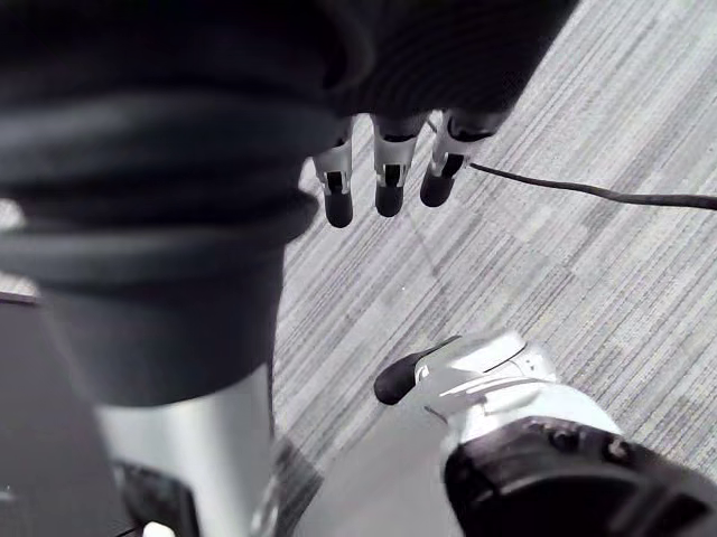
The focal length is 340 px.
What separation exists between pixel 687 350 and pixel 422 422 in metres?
0.55

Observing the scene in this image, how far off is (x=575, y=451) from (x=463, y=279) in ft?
1.53

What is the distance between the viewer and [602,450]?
16.1 centimetres

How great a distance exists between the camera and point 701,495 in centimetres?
13.6

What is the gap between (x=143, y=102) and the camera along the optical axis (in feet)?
0.15

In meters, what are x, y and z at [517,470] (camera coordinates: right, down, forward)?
(0.083, 0.093, 0.168)

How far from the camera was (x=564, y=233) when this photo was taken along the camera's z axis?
1.913 feet

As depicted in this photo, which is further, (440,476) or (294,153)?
(440,476)

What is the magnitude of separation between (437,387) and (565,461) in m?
0.13

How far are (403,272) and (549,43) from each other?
22.91 inches

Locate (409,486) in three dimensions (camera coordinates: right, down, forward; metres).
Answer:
(0.031, 0.103, 0.172)

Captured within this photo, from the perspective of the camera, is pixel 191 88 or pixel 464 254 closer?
pixel 191 88

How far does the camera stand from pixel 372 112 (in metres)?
0.07

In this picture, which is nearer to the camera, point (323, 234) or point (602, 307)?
point (602, 307)

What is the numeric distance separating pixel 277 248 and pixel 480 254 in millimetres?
597

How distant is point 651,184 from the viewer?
21.91 inches

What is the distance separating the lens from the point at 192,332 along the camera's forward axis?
7.1 centimetres

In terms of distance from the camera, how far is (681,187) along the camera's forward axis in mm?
543

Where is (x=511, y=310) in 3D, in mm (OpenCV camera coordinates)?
(280, 49, 585)

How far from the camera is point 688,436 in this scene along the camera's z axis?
48.9cm

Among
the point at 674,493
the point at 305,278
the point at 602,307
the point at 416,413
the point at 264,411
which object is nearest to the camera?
the point at 264,411

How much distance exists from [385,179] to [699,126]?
2.330ft

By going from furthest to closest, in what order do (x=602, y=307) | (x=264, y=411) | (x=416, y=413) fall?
(x=602, y=307), (x=416, y=413), (x=264, y=411)
